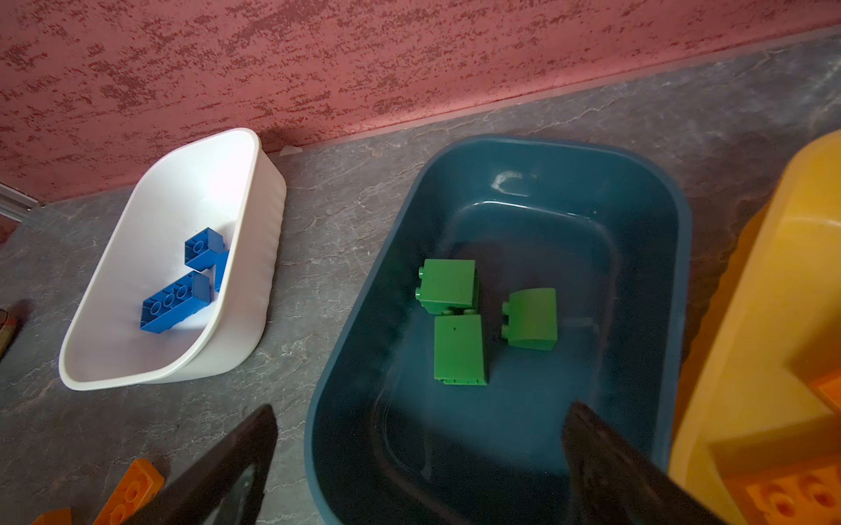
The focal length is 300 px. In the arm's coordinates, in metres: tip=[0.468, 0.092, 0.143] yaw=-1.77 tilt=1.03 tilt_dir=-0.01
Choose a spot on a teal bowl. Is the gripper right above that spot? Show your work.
Teal bowl: at (673, 204)
Where the gripper would land: (467, 431)
Gap right in the image: about 0.132 m
Gap up in the image: about 0.099 m
Image right, in the arm's axes = (cos(yaw), sin(yaw)) = (cos(-1.77), sin(-1.77)) = (-0.198, -0.980)
Image up, in the arm's axes = (-sin(yaw), cos(yaw)) = (0.980, -0.198)
Move = gap right * image right + gap up * image up = 0.132 * (-0.198, -0.980) + 0.099 * (0.980, -0.198) = (0.071, -0.149) m
Target = tip + move = (0.468, 0.092) + (0.071, -0.149) = (0.539, -0.057) m
Distance to move = sqrt(0.071^2 + (-0.149)^2) = 0.165 m
Lined up (within 0.02 m)? 0.165 >= 0.02, so no
